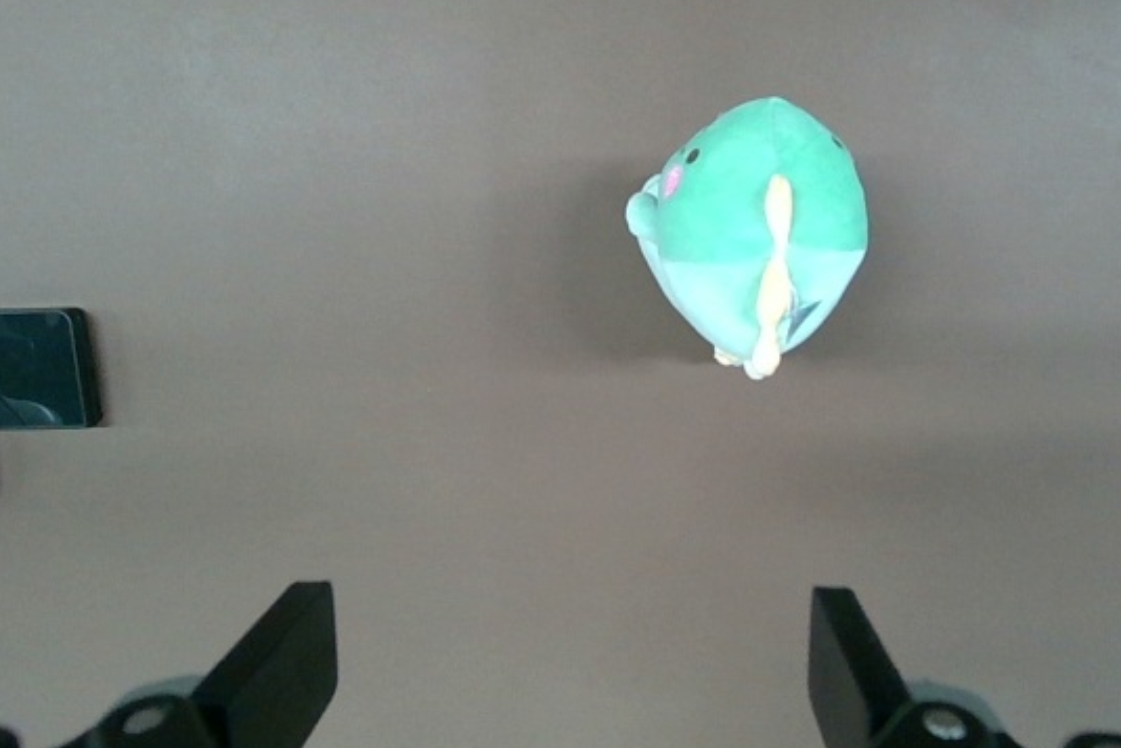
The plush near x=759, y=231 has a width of four inches.
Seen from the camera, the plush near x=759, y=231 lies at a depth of fourteen inches.
